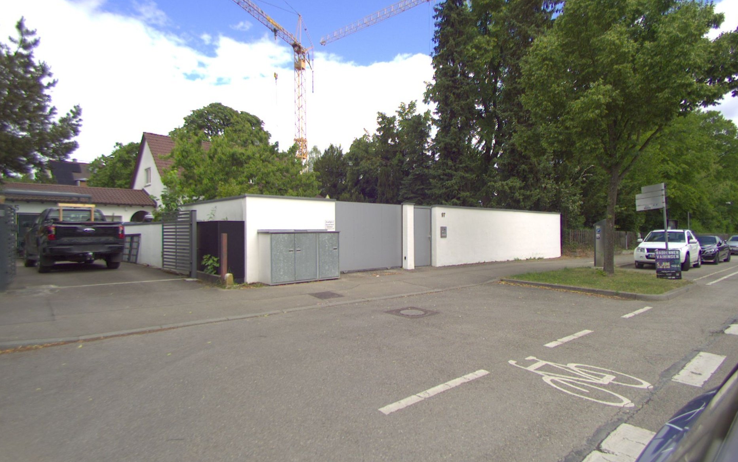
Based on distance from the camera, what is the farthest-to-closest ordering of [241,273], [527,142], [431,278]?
[527,142] → [431,278] → [241,273]

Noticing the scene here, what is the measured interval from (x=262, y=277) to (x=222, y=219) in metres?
1.67

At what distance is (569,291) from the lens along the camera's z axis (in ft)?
31.9

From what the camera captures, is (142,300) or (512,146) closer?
(142,300)

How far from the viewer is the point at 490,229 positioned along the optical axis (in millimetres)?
16860

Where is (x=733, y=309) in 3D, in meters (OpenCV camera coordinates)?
(7.08, 1.45, 7.77)

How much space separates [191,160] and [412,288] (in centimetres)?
1308

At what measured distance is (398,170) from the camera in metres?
29.2

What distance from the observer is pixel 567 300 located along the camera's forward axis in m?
8.57

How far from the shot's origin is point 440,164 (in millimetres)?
22333

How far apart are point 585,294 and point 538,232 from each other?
10950mm

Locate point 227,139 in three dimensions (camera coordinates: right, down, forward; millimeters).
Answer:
(-7536, -4659, 20775)

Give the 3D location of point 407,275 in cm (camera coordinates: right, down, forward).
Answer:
(114, 126, 1170)

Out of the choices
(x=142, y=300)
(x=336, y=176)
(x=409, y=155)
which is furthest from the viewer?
(x=336, y=176)

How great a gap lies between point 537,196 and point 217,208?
50.6 feet

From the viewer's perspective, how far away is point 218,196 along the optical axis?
498 inches

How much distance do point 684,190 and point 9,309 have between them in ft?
122

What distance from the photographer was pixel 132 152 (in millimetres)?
33888

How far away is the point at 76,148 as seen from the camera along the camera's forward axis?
866cm

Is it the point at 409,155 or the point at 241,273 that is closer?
the point at 241,273

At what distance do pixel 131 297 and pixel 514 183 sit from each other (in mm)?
17242

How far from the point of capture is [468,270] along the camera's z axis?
13208 millimetres

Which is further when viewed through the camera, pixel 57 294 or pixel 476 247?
pixel 476 247
